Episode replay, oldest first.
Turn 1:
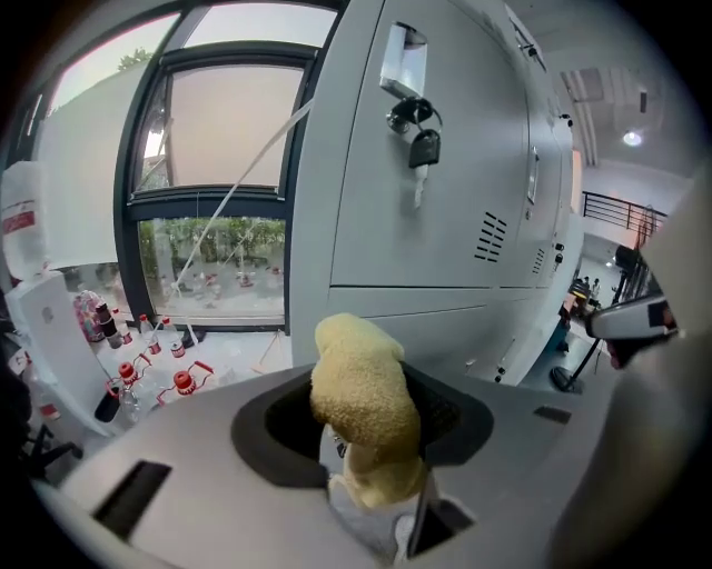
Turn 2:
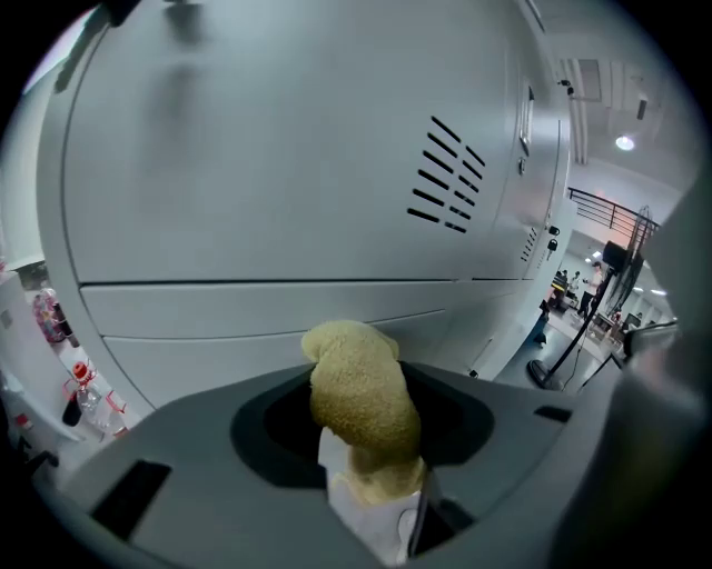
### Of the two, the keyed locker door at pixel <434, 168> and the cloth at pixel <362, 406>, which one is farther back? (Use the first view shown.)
The keyed locker door.

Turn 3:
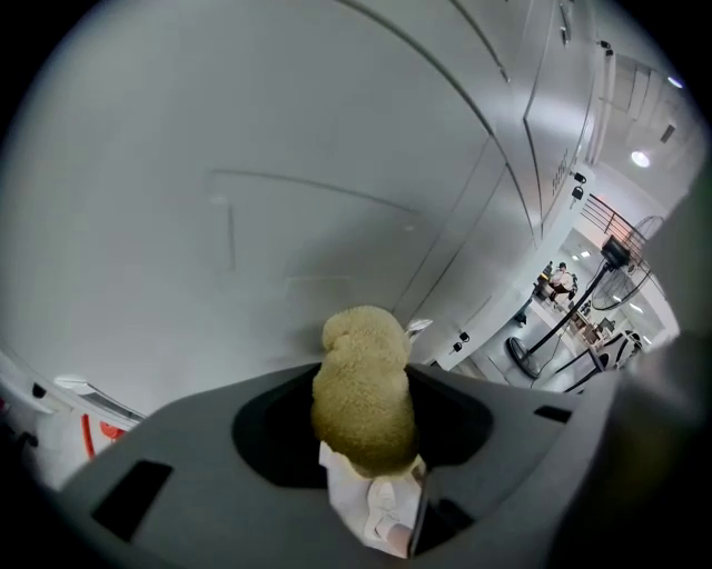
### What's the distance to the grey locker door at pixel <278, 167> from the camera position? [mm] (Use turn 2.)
About 52mm.

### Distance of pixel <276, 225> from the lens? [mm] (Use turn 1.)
About 769mm.

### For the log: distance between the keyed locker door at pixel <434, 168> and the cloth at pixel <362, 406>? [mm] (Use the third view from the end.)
About 177mm.

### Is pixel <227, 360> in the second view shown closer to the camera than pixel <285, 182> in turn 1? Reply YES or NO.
YES.

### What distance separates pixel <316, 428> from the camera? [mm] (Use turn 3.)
About 58mm.

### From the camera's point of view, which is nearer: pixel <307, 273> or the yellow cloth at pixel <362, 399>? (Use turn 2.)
The yellow cloth at pixel <362, 399>.

